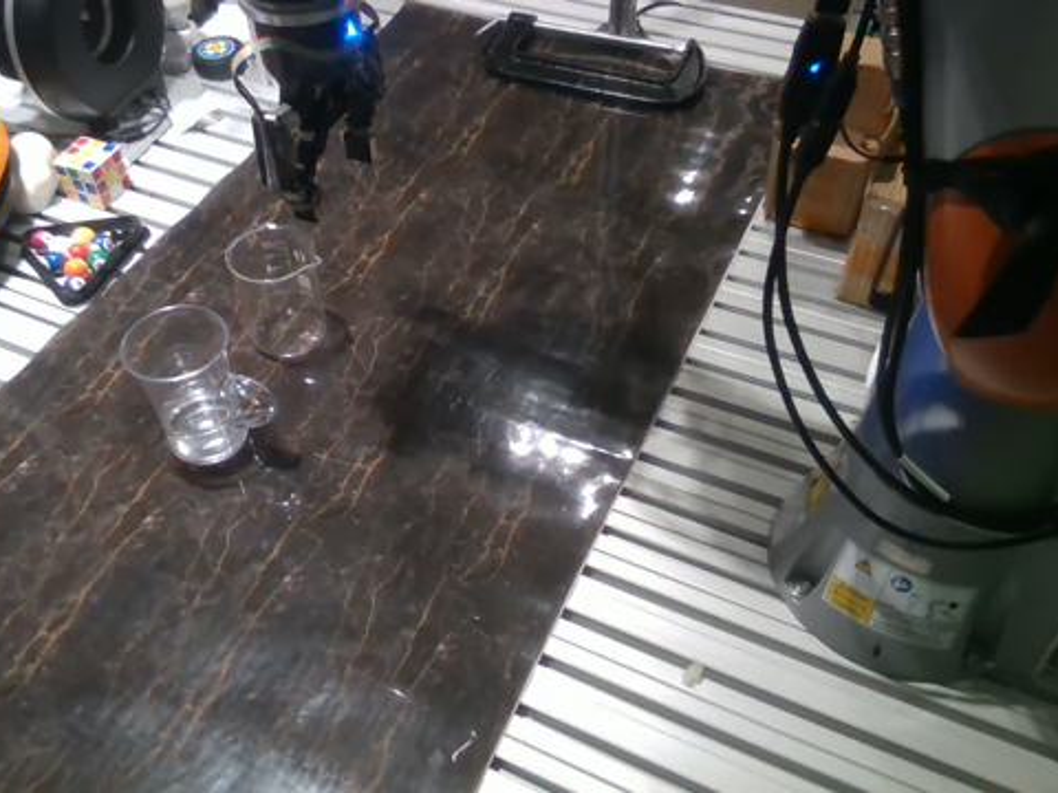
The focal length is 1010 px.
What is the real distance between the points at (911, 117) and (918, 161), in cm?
2.3
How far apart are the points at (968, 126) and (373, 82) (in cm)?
48.3
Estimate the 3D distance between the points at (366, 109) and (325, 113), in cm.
7.5
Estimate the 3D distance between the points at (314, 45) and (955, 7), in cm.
41.6
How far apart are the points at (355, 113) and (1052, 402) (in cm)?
55.8
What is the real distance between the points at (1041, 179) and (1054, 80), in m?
0.04
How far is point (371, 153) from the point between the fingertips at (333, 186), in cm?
4.6
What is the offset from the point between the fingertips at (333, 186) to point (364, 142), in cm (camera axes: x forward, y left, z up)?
1.0, -2.5, 3.9
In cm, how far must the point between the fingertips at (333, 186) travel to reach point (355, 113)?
6.2
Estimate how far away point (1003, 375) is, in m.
0.50
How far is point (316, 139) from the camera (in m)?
0.76
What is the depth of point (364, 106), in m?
0.81
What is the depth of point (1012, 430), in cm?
52.1
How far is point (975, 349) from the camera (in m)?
0.51
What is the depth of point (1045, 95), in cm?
44.9
